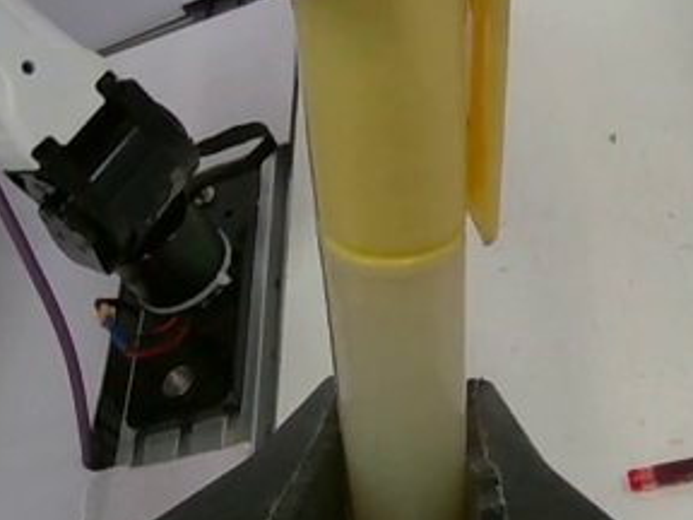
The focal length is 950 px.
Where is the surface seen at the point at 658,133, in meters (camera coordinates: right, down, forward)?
(0.177, -0.072, 0.523)

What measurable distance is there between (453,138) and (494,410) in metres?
0.053

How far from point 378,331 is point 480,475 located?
0.072 feet

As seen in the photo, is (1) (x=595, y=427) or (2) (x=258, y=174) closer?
(1) (x=595, y=427)

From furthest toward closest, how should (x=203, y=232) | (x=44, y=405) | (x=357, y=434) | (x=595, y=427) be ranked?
(x=44, y=405) → (x=203, y=232) → (x=595, y=427) → (x=357, y=434)

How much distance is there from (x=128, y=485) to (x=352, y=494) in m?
0.445

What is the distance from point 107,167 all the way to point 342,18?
43.2 cm

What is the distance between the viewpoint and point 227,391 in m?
0.531

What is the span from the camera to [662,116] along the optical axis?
53.0 cm

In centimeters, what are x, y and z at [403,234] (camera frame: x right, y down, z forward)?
(0.5, -0.2, 8.6)

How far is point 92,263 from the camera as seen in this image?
53.1cm

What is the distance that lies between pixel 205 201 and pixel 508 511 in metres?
0.568

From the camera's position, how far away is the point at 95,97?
486 millimetres

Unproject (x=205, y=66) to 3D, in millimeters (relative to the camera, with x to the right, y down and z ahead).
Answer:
(-109, -152, 768)

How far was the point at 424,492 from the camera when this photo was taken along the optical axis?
0.348 feet

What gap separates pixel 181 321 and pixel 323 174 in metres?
0.502

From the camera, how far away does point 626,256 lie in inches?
18.88

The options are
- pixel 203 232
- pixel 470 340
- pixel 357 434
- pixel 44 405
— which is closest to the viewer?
pixel 357 434

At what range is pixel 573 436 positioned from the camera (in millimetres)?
429

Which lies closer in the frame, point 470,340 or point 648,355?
point 648,355

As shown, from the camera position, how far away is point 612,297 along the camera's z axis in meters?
0.467

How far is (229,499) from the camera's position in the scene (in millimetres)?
95
